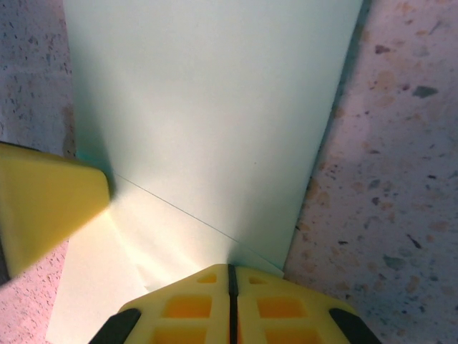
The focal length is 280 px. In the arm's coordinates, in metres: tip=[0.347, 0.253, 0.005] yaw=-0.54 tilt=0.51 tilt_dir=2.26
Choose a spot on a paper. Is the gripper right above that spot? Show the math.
Paper: at (204, 98)
Where the gripper would land: (234, 278)
Offset right in the picture ≈ -0.009 m
Offset up in the picture ≈ 0.058 m
Picture right, in the arm's axes = (cos(yaw), sin(yaw)) = (cos(-0.54), sin(-0.54)) = (0.858, -0.514)
Picture up, in the arm's axes = (-sin(yaw), cos(yaw)) = (0.514, 0.858)
Move = offset right × picture right + offset up × picture up = -0.009 × (0.858, -0.514) + 0.058 × (0.514, 0.858) = (0.022, 0.054) m
New position = tip + move = (0.347, 0.253) + (0.022, 0.054) = (0.369, 0.307) m
Length of the move = √(0.022² + 0.054²) = 0.058 m
Lined up (within 0.02 m)? 0.058 ≥ 0.02, so no
